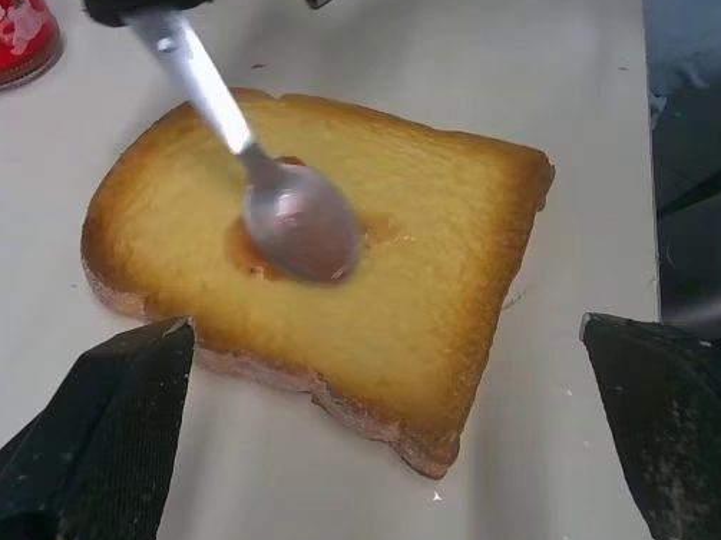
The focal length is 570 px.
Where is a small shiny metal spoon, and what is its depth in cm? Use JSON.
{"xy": [300, 219], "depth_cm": 15.4}
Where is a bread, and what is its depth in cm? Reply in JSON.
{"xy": [386, 348], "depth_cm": 14.7}
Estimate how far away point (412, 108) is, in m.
0.226
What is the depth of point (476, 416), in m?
0.153
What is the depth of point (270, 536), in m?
0.139
